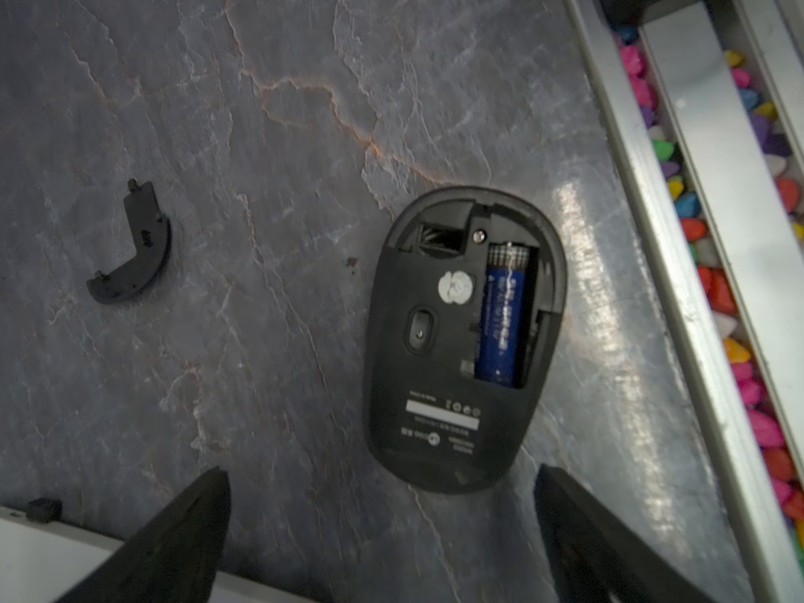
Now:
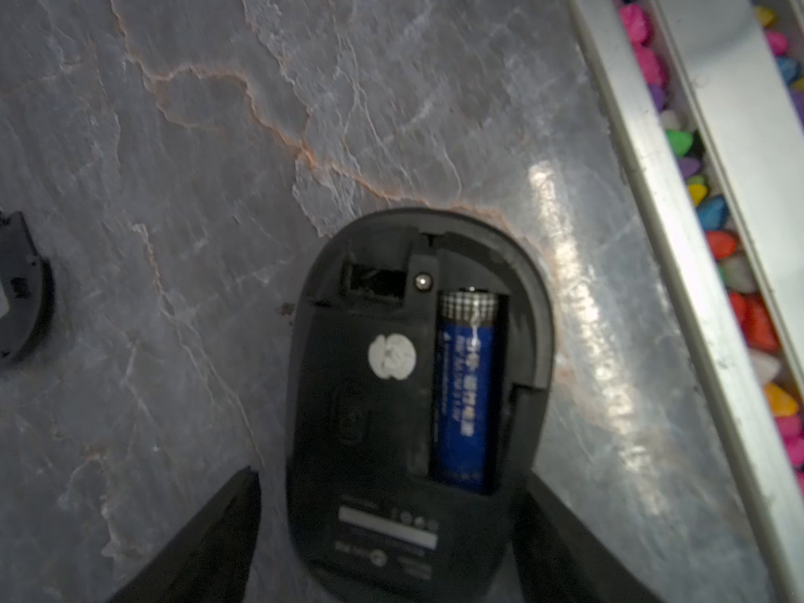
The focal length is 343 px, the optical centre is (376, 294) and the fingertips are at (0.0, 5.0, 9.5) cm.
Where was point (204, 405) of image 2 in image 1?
[281, 333]
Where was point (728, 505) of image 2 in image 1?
[687, 425]
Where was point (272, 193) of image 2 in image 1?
[346, 175]
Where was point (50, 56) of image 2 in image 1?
[183, 68]
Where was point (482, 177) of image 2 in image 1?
[507, 168]
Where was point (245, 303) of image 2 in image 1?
[319, 256]
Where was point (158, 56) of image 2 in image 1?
[266, 71]
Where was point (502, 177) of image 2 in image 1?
[523, 169]
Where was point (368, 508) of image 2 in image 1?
[429, 400]
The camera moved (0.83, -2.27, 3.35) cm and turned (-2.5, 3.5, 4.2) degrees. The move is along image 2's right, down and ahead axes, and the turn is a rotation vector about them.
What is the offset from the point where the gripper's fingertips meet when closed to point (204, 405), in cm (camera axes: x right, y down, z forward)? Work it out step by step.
Same point in image 1: (281, 333)
Lens distortion: small
With the camera's turn undone = (281, 333) rotated by (2.5, -3.5, -4.2) degrees = (261, 326)
Shift in y = 326 - 405 = -79 px
Pixels from centre = 326 - 294 = 32 px
Depth = (focal length * move down - pixels from centre * move ahead) / shift = (343 * (-2.27) - 32 * 3.35) / (-79) = (-778.61 - 107.2) / (-79) = -885.81 / (-79) = 11.2 cm
Right of the camera: about -5.6 cm
Down from the camera: about 3.4 cm
Offset = (right, down, depth) - fingertips = (-5.6, 3.4, 11.2) - (0.0, 5.0, 9.5) = (-5.6, -1.6, 1.7) cm
Is that point where the fingertips would close? no
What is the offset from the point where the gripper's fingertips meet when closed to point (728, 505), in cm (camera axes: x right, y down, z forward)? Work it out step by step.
Same point in image 1: (687, 425)
Lens distortion: small
With the camera's turn undone = (687, 425) rotated by (2.5, -3.5, -4.2) degrees = (654, 381)
Shift in y = 381 - 505 = -124 px
Pixels from centre = 381 - 294 = 87 px
Depth = (focal length * move down - pixels from centre * move ahead) / shift = (343 * (-2.27) - 87 * 3.35) / (-124) = (-778.61 - 291.45) / (-124) = -1070.06 / (-124) = 8.6 cm
Right of the camera: about 8.9 cm
Down from the camera: about 5.0 cm
Offset = (right, down, depth) - fingertips = (8.9, 5.0, 8.6) - (0.0, 5.0, 9.5) = (8.9, 0.0, -0.9) cm
Is that point where the fingertips would close? no
